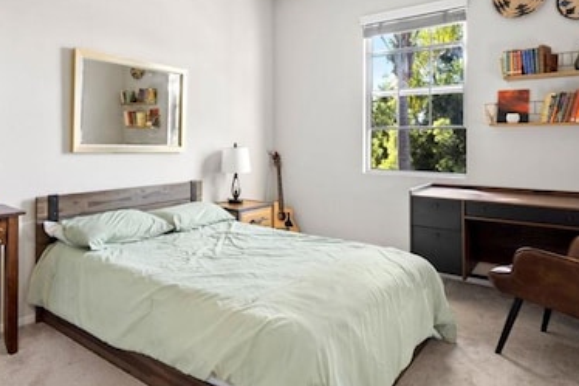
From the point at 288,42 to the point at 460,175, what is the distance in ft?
7.44

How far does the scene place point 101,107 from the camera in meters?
3.06

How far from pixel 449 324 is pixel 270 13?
3.67 meters

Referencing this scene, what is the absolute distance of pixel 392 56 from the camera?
433 centimetres

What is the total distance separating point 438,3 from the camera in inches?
154

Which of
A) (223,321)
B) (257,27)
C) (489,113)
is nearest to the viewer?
(223,321)

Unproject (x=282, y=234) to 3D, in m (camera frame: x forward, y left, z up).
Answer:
(3.06, 0.07, -0.28)

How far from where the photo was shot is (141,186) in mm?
3427

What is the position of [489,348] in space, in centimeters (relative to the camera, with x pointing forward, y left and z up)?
(278, -112, -87)

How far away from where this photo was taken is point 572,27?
3468 millimetres

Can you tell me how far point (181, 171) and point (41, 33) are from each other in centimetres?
165

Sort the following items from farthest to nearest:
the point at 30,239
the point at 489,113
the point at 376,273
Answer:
the point at 489,113, the point at 30,239, the point at 376,273

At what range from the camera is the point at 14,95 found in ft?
8.27

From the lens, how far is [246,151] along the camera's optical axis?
4.17 meters

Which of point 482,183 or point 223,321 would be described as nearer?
point 223,321

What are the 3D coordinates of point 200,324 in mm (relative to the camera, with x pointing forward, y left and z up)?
(1839, 384, -545)

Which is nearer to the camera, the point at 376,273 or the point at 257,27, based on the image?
the point at 376,273

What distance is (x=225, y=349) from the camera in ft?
5.64

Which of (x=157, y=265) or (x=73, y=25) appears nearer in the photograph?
(x=157, y=265)

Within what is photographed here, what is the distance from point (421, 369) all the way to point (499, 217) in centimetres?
136

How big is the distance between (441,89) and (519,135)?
0.75 meters

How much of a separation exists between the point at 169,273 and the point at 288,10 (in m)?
3.63

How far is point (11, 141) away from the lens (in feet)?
8.30
